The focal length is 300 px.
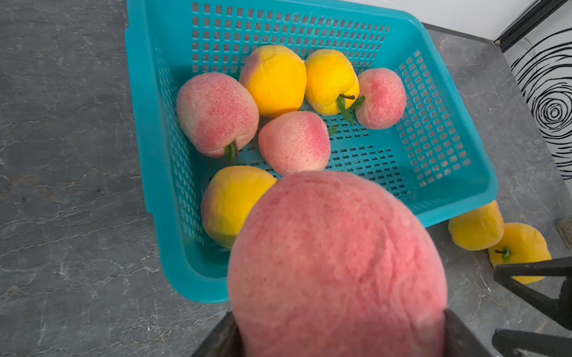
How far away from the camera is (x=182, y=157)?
0.909ft

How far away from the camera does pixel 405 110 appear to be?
0.404 metres

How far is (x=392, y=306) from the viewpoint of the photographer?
78 millimetres

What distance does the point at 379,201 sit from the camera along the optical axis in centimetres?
9.0

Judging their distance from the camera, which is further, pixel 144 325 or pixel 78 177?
pixel 78 177

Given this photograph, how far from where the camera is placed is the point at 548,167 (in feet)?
1.744

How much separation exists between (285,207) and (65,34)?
368mm

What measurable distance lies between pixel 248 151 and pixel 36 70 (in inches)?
8.17

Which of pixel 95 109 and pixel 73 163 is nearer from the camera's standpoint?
pixel 73 163

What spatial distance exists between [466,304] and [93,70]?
50.6 cm

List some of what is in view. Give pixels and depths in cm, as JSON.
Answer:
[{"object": "teal basket", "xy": [136, 72], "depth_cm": 23.5}]

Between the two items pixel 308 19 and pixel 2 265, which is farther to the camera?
pixel 308 19

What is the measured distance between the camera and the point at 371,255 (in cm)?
8.2

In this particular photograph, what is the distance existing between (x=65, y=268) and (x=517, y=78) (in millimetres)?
905

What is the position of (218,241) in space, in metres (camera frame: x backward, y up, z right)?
(-0.266, -0.048, -0.053)

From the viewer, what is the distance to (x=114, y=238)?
0.294 metres

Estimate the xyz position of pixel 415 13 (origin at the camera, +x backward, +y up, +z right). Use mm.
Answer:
(-574, 331, 276)

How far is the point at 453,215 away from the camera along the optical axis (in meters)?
0.277
